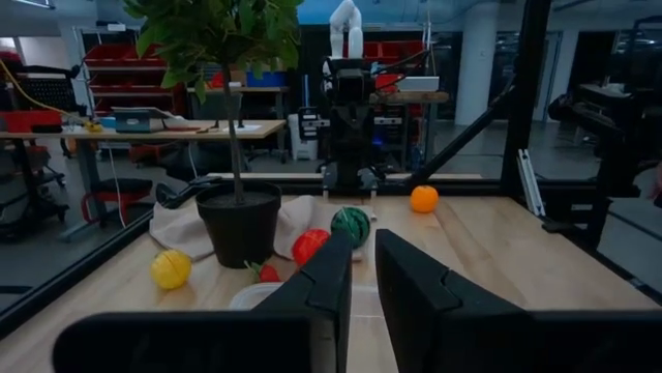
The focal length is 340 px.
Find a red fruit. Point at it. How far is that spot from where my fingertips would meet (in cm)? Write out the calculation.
Where the fingertips would meet: pixel (364, 248), depth ≈ 11.0 cm
Red fruit: pixel (313, 237), depth ≈ 45.4 cm
Forward = object depth - fingertip depth = 45.4 - 11.0 = 34.4 cm
Right of the fingertips ≈ -3.6 cm
Down from the fingertips ≈ 4.6 cm
Distance = √(forward² + right² + down²) = √(34.4² + (-3.6)² + 4.6²) = 34.9 cm
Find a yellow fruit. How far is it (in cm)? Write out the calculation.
Position in the image: (171, 264)
Opposite edges: (161, 287), (179, 251)
Apparent size = √((179 - 161)² + (287 - 251)²) = 40 px
Actual size ≈ 4.8 cm
Distance from the camera = focal length · actual size / apparent size = 340 · 4.8 / 40 = 40.8 cm
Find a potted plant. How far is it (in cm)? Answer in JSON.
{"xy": [226, 32], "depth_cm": 37.8}
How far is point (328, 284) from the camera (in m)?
0.068
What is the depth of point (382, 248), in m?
0.093
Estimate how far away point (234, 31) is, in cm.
37.6
